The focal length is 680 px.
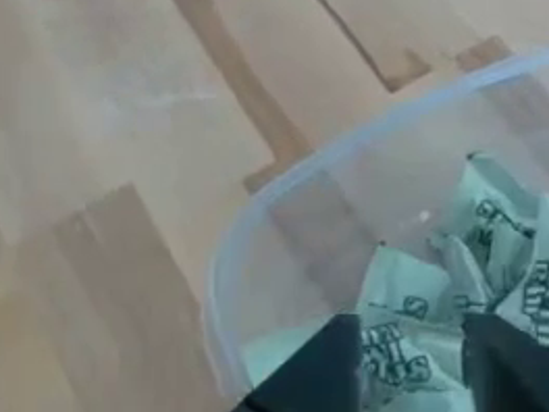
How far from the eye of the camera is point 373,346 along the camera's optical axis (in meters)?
0.167

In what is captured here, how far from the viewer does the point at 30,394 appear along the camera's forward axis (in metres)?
0.204

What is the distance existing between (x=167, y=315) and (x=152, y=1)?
0.118m

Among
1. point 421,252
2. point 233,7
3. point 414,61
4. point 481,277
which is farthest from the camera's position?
point 233,7

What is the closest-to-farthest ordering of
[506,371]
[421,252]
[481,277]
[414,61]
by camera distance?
[506,371], [481,277], [421,252], [414,61]

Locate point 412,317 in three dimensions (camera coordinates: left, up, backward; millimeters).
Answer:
(-37, -29, -175)

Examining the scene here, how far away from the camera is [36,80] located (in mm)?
250

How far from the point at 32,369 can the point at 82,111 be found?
87 mm

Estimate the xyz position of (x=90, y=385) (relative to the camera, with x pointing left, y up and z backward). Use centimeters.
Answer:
(5.2, -5.2, -20.1)

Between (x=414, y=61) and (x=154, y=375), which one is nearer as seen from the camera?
(x=154, y=375)

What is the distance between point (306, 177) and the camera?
0.217 metres

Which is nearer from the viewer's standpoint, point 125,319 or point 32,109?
point 125,319

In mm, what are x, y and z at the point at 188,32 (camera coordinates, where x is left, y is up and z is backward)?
(29, 61, -248)

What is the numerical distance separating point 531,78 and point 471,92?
2.1 centimetres

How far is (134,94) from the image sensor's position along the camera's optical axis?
24.0 centimetres

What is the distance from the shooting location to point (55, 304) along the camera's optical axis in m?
0.214

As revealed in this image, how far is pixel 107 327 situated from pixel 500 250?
0.383ft

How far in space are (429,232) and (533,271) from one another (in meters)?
0.040

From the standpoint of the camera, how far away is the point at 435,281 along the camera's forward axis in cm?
18.1

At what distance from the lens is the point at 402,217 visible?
205 mm

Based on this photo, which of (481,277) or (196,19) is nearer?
(481,277)

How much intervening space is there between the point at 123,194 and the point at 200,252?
0.034 metres

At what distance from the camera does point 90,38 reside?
254 millimetres
